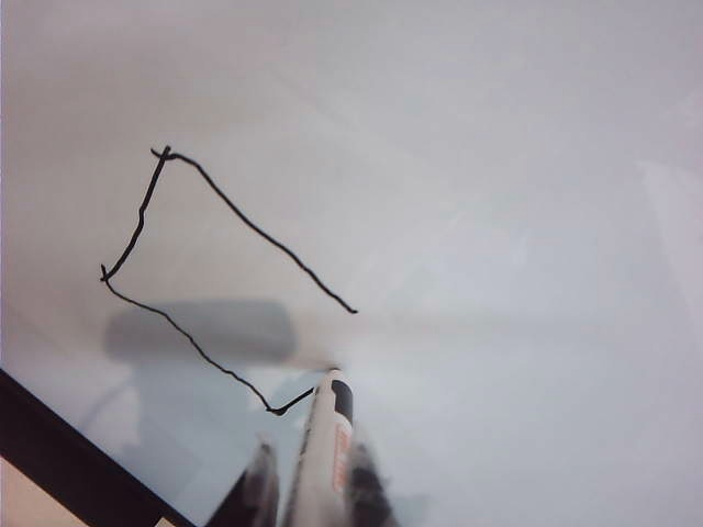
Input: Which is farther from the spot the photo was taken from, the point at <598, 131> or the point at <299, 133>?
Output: The point at <299, 133>.
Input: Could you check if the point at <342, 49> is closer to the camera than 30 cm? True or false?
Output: True.
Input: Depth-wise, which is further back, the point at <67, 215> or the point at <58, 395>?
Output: The point at <58, 395>.
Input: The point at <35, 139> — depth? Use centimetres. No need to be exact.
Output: 21 cm.
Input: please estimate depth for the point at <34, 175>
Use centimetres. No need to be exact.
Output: 22 cm.
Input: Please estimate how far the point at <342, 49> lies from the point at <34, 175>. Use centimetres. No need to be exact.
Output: 16 cm.
